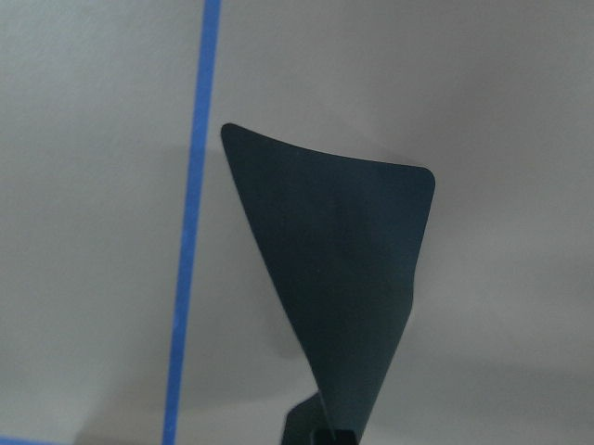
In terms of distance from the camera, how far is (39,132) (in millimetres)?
271

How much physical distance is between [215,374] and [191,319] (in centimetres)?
4.6

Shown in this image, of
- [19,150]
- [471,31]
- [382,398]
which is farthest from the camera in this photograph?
[382,398]

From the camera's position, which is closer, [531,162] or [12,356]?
[531,162]

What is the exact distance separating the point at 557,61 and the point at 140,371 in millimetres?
339

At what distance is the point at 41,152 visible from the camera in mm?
275

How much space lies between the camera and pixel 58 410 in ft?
1.065

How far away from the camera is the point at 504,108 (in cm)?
25.3

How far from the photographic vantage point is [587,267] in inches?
10.74

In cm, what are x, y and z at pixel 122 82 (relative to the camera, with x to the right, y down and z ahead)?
(-10.7, -8.5, 26.2)

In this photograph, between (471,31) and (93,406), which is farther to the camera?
(93,406)

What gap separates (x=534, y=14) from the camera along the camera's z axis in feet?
0.789

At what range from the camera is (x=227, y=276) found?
29.1 cm

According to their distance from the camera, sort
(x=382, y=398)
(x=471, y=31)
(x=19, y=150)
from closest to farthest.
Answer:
1. (x=471, y=31)
2. (x=19, y=150)
3. (x=382, y=398)

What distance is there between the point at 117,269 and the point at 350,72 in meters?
0.201

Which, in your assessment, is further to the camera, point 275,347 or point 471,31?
point 275,347

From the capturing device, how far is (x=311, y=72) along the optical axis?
0.257m

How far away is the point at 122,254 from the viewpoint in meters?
0.292

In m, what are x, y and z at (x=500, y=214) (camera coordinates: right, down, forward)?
(0.128, -0.004, 0.268)

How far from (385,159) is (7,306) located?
282mm

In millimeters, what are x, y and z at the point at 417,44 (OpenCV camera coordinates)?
(70, -103, 249)

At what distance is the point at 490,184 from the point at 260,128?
14.6 centimetres

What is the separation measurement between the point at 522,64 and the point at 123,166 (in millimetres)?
250
